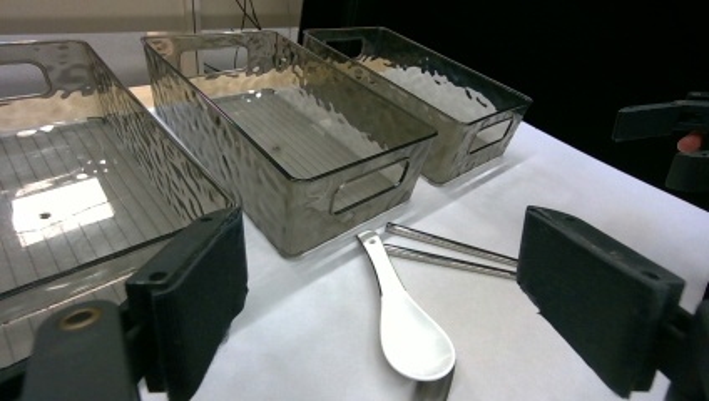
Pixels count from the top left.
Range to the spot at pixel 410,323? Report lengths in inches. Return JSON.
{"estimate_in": 9.6}
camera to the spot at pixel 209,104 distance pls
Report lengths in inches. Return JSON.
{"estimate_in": 10.9}
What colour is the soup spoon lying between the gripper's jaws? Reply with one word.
White
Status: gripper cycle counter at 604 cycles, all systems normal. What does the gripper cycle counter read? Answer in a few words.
604 cycles
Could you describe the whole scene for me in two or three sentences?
Three see-through, smoky-tinted bins with cut-out handles stand in a row on a pale table. In front of them lie a soup spoon and a pair of thin metal sticks, with part of another metal utensil showing beneath the spoon. The dark jaws of a gripper reach in from both sides.
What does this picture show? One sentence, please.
It shows a gripper's view of a table with a few utensils lying in front of three translucent bins.
